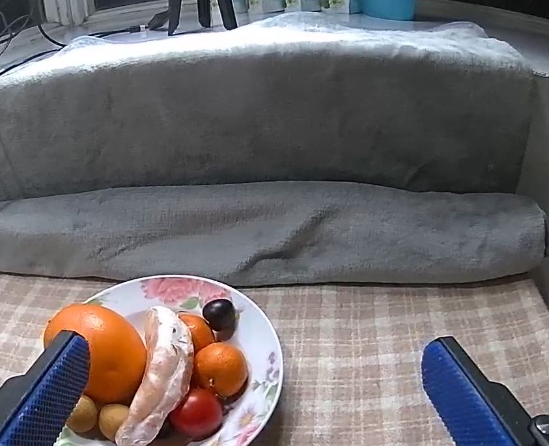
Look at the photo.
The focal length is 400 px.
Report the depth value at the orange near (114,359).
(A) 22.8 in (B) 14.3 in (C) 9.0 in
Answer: C
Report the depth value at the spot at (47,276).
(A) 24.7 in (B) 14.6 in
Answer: B
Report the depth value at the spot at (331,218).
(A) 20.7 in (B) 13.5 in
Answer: B
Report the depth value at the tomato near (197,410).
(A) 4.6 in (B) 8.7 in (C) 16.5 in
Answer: B
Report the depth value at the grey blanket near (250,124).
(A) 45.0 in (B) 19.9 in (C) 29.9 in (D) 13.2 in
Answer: D
